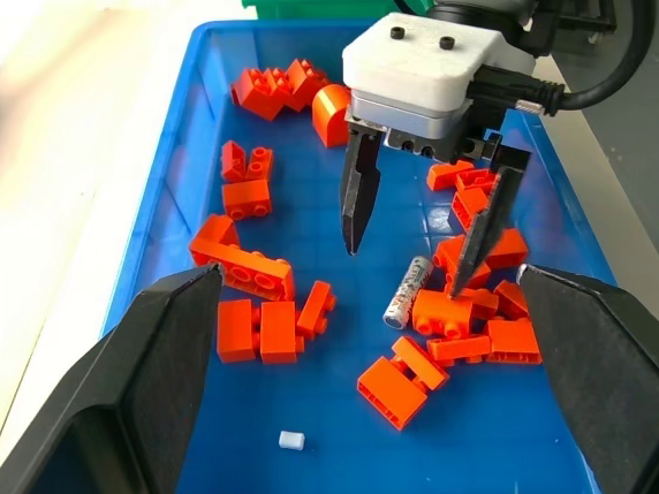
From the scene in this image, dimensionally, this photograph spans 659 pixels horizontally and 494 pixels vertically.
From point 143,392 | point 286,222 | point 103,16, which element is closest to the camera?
point 143,392

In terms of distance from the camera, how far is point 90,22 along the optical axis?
449 mm

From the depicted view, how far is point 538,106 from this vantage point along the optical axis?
0.16 meters

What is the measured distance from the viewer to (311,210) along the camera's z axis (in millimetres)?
291

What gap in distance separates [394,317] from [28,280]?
218 millimetres

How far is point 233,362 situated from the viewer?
23.1 cm

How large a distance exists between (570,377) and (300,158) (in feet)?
0.86

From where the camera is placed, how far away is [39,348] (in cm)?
24.4

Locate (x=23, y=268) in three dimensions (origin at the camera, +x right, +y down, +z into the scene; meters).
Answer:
(-0.186, 0.013, 0.275)

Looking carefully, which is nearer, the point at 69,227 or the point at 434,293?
the point at 434,293

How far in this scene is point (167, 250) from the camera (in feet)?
0.77

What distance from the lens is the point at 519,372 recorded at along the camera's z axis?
0.22 metres

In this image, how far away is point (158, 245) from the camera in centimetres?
22.5

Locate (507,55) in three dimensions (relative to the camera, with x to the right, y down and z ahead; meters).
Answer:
(0.069, -0.075, 0.176)

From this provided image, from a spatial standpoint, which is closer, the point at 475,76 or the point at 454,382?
the point at 475,76

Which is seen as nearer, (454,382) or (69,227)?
(454,382)

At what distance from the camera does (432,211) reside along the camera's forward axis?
28.8cm

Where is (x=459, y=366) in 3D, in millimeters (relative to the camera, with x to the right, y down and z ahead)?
(66, 61, 227)

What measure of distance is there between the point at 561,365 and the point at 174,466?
72 millimetres

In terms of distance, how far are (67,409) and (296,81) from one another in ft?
1.02

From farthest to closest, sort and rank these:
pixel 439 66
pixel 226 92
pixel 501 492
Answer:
pixel 226 92
pixel 501 492
pixel 439 66

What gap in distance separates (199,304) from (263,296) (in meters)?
0.16

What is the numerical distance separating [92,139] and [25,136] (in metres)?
0.06
